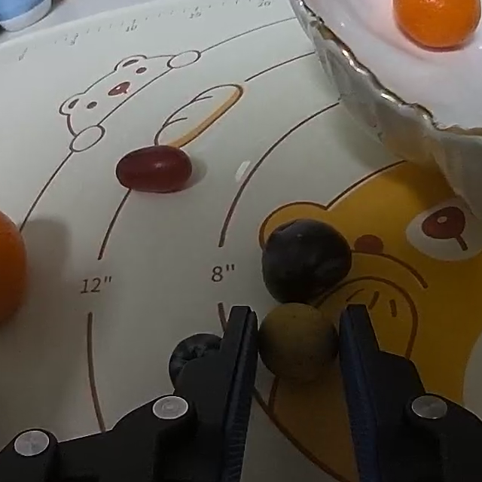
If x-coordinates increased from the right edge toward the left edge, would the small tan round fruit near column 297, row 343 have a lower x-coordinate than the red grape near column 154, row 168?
yes

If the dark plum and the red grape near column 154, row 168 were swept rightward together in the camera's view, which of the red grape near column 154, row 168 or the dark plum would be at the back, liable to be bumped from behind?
the red grape

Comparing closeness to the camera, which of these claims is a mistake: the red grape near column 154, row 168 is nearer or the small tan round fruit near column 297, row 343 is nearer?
the red grape is nearer

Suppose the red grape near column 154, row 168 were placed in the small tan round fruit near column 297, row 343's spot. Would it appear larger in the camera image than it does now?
yes

